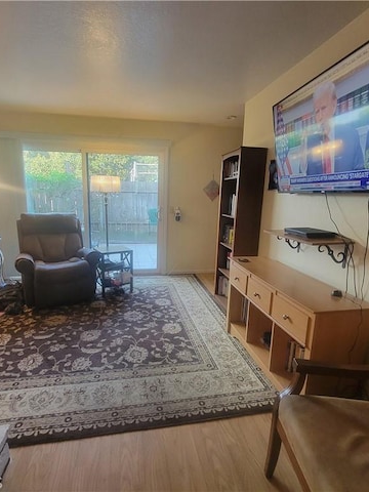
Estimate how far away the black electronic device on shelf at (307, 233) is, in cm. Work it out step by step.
Opposite edges: (283, 229), (336, 236)
Real span ≈ 33.8 cm
Span in pixels = sqrt((336 - 283)^2 + (236 - 229)^2) = 53 px
Focal length ≈ 270 px
Depth = focal length * real span / span in pixels = 270 * 33.8 / 53 = 172.2 cm
